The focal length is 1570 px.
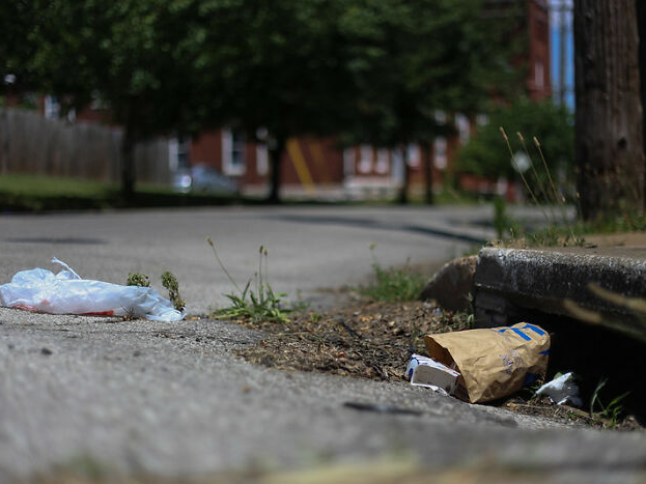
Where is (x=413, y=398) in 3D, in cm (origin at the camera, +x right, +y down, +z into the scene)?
(36, 63, 635)

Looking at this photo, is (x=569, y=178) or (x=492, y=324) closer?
(x=492, y=324)

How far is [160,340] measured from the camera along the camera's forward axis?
24.4 ft

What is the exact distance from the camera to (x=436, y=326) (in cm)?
982

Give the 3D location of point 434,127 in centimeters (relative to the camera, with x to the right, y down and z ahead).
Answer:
(425, -433, 5953)

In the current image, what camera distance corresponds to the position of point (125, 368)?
554cm

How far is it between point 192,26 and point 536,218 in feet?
35.5

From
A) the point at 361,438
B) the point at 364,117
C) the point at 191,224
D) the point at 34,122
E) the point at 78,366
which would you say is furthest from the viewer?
the point at 364,117

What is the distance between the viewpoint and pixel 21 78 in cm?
3092

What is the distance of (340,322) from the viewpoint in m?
9.87

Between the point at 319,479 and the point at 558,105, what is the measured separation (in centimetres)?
5015

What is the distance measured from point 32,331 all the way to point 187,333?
112cm

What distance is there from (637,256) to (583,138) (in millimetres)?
7895

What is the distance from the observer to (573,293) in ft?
25.0

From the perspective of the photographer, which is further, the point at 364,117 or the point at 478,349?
the point at 364,117

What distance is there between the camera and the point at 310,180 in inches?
3101

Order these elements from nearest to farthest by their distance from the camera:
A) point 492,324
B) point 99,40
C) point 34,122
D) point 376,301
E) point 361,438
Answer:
1. point 361,438
2. point 492,324
3. point 376,301
4. point 99,40
5. point 34,122

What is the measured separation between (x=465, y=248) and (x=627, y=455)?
15.2 m

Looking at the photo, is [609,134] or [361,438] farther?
[609,134]

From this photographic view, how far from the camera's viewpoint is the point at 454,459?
3.94 m

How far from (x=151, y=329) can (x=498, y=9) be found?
6546 cm

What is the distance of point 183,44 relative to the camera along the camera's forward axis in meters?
35.3

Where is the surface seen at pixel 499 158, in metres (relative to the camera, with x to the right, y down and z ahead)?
(7.50, -3.57, 66.76)
